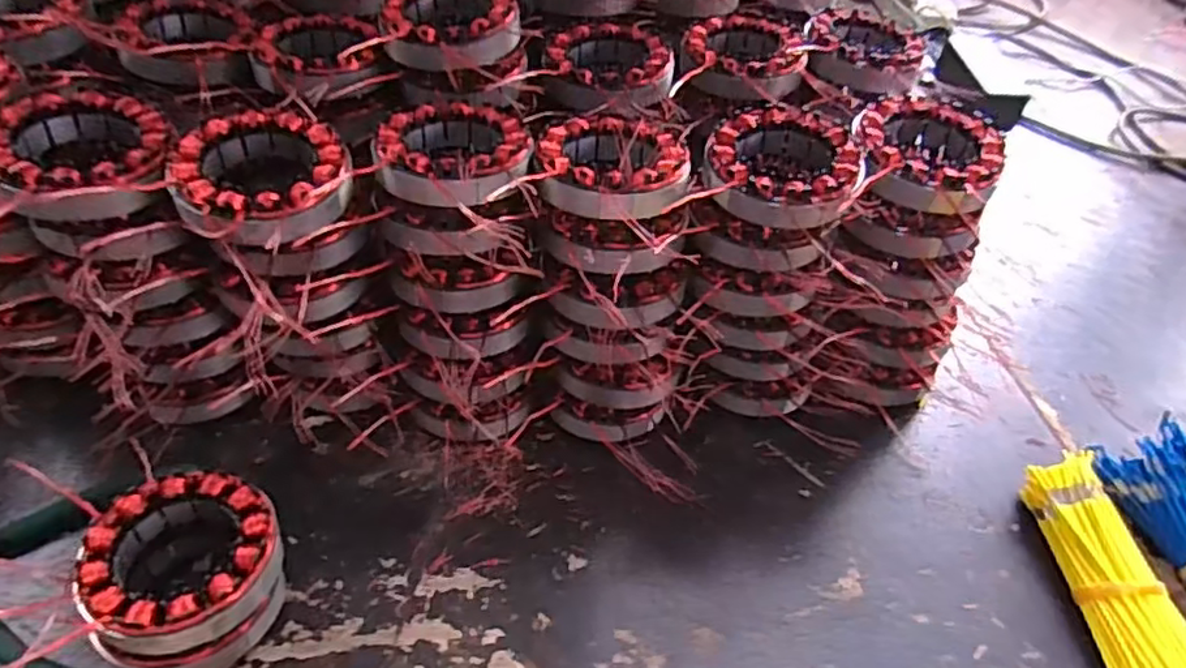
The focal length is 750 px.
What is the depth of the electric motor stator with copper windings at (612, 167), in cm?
42.7
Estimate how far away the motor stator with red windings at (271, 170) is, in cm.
39.6
